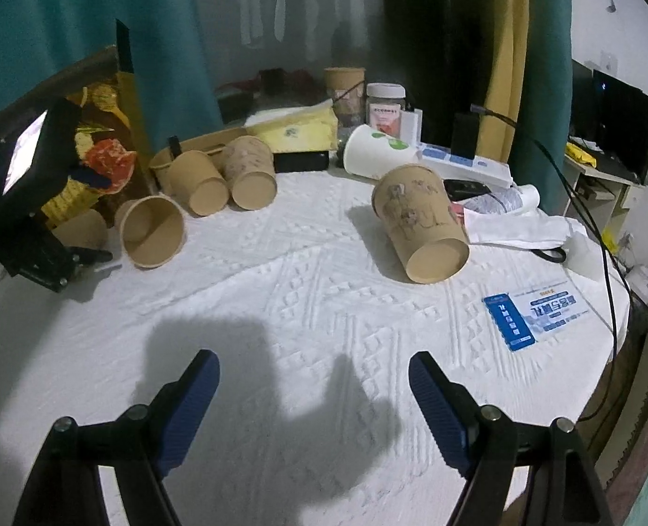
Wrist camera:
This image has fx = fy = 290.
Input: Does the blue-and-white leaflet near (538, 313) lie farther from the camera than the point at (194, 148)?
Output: No.
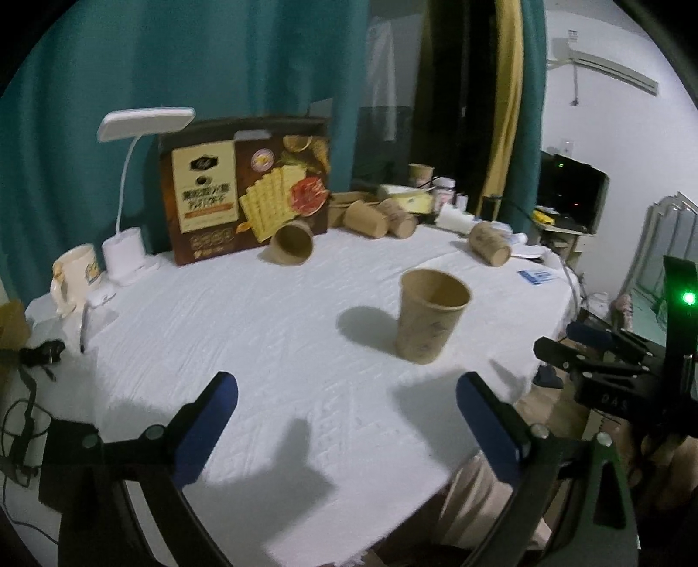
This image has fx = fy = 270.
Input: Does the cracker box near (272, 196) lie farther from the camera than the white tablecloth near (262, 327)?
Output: Yes.
